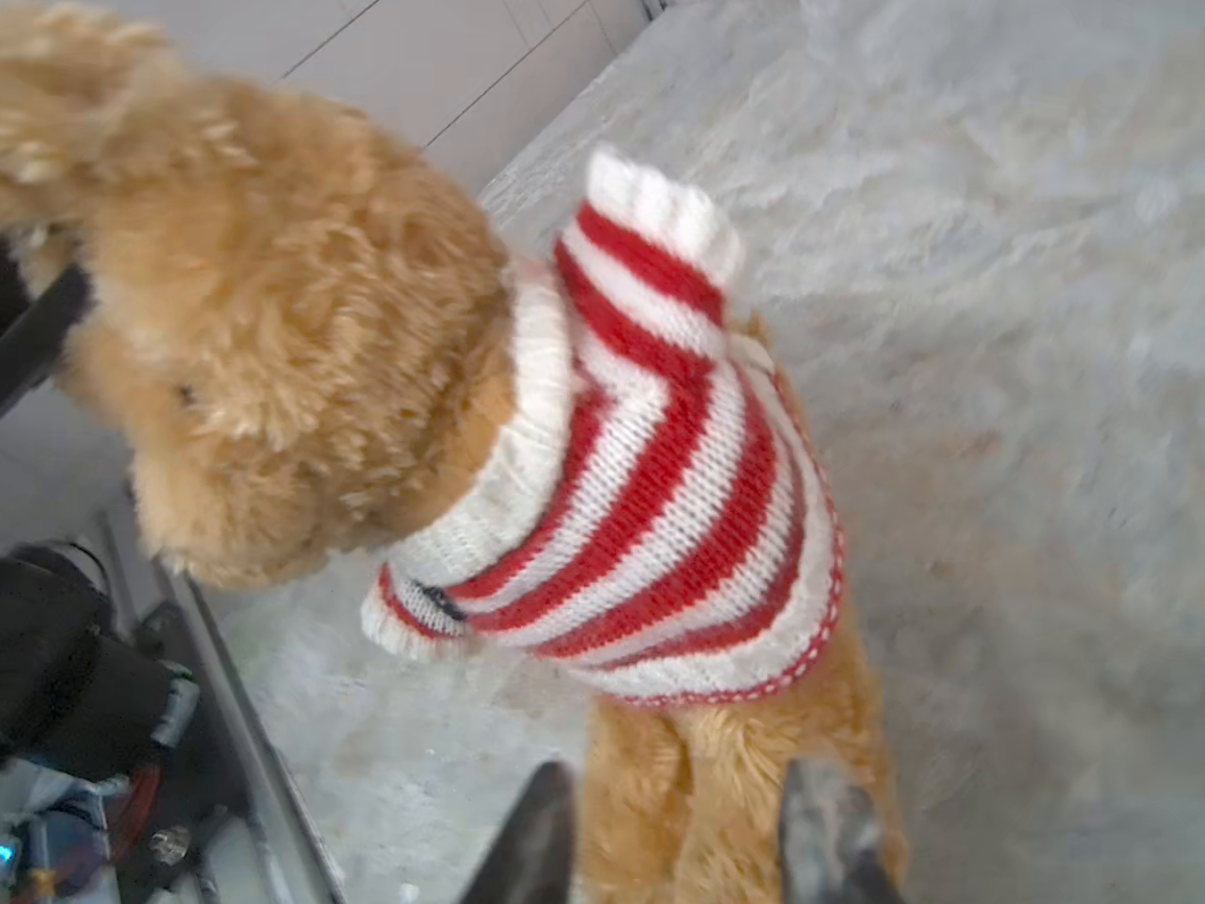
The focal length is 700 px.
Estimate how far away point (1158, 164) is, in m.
0.37
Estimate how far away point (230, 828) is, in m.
0.36
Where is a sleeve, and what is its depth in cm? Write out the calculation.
Pixel: (648, 255)
Endpoints: (620, 353), (688, 185)
Apparent size = sqrt((688 - 620)^2 + (353 - 185)^2) = 181 px
Physical size: about 3.4 cm
Depth = focal length * physical size / apparent size = 700 * 3.4 / 181 = 13.1 cm
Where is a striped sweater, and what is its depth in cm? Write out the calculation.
Pixel: (641, 546)
Endpoints: (516, 406), (842, 567)
Apparent size = sqrt((842 - 516)^2 + (567 - 406)^2) = 364 px
Physical size: about 7.4 cm
Depth = focal length * physical size / apparent size = 700 * 7.4 / 364 = 14.2 cm
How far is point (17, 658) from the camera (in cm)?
33.2
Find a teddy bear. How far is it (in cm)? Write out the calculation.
Pixel: (516, 429)
Endpoints: (284, 582), (629, 161)
Apparent size = sqrt((629 - 284)^2 + (582 - 161)^2) = 544 px
Physical size: about 10.6 cm
Depth = focal length * physical size / apparent size = 700 * 10.6 / 544 = 13.6 cm
